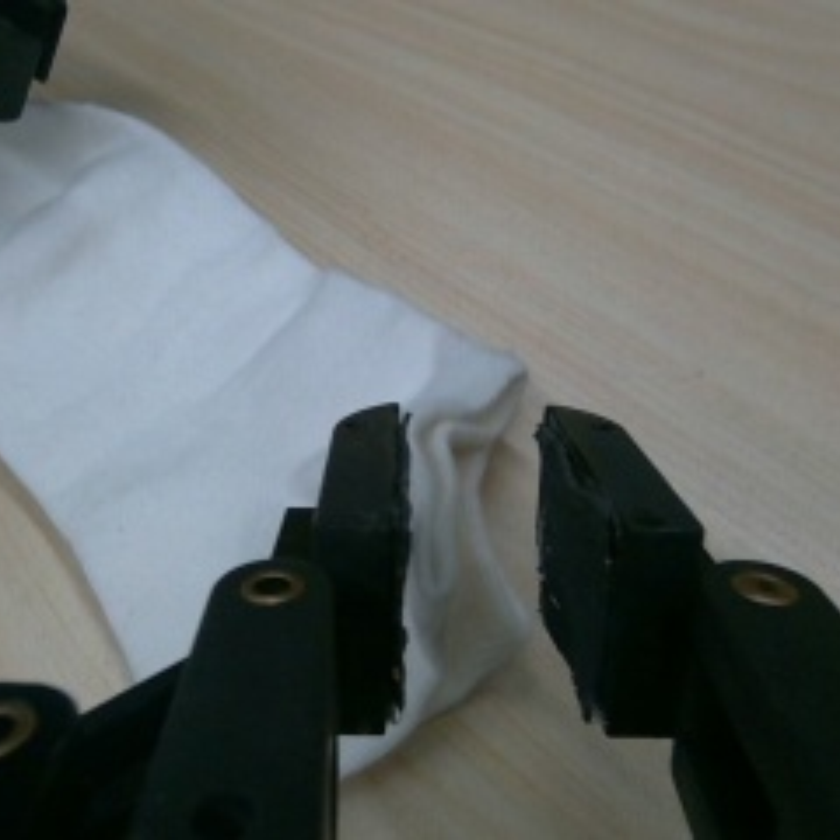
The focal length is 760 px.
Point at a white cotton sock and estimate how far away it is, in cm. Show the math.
Location: (141, 341)
Opposite edges: (91, 585), (300, 257)
Apparent span = √((300 − 91)² + (585 − 257)²) = 389 px
Physical span ≈ 8.7 cm
Depth = focal length × physical span ÷ apparent span = 760 × 8.7 ÷ 389 = 17.0 cm
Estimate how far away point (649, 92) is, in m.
0.199
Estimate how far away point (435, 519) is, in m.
0.120
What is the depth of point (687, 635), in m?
0.073
